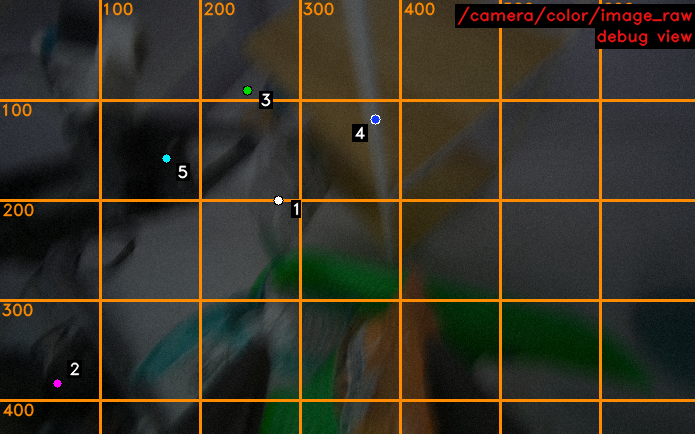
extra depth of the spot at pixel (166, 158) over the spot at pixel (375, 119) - 7 cm.
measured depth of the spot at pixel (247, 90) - 62 cm.
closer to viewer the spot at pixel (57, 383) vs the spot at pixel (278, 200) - The spot at pixel (278, 200).
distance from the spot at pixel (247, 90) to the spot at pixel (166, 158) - 52 cm.
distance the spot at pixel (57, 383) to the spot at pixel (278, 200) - 42 cm.
